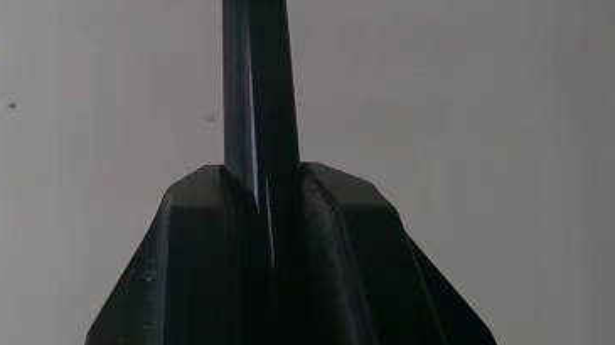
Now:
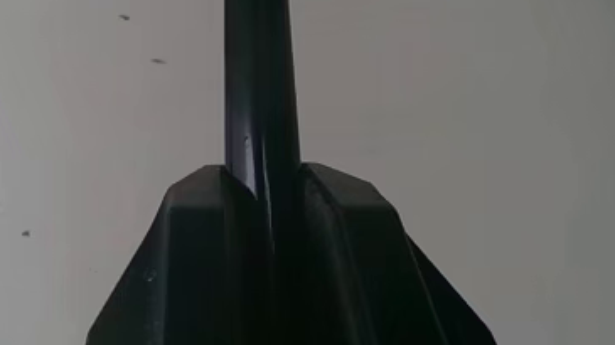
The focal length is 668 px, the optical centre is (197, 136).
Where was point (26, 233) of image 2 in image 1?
[6, 110]
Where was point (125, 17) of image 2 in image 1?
out of view
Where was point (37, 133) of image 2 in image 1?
[30, 22]
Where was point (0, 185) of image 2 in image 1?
out of view
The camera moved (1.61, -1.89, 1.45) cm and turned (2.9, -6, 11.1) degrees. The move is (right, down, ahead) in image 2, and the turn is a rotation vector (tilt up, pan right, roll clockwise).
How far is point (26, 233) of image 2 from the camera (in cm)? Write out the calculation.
Match in image 1: (6, 110)
Lens distortion: small
Corrected for the turn = (6, 110) rotated by (-2.9, 6, -11.1) degrees = (81, 174)
Disparity in y = 174 - 233 = -59 px
Pixels from centre = 174 - 136 = 38 px
Depth = (focal length * move down - pixels from centre * move ahead) / disparity = (668 * (-1.89) - 38 * 1.45) / (-59) = (-1262.52 - 55.1) / (-59) = -1317.62 / (-59) = 22.3 cm
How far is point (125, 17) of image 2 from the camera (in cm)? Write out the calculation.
Match in image 1: out of view, so can't triangulate
Estimated depth ≈ 25.4 cm
